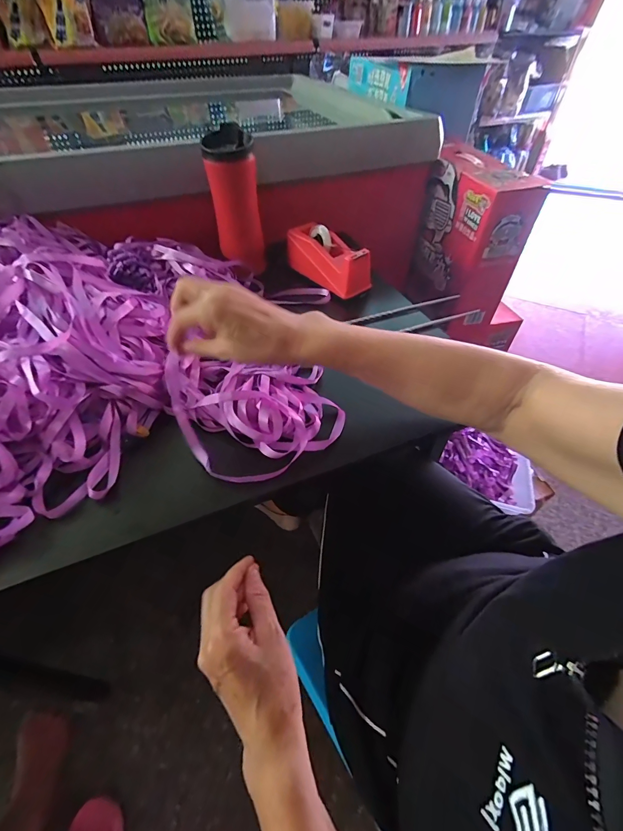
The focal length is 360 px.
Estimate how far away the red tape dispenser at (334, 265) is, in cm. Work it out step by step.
Edges: (287, 237), (371, 283)
Real size ≈ 15.6 cm
Size in the image = √((371 − 287)² + (283 − 237)²) = 96 px
Distance from the camera = focal length × real size / size in the image = 360 × 15.6 / 96 = 58.5 cm
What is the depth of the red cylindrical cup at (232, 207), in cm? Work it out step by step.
Edges: (230, 122), (253, 273)
Real size ≈ 24.2 cm
Size in the image = √((253 − 230)² + (273 − 122)²) = 153 px
Distance from the camera = focal length × real size / size in the image = 360 × 24.2 / 153 = 56.9 cm
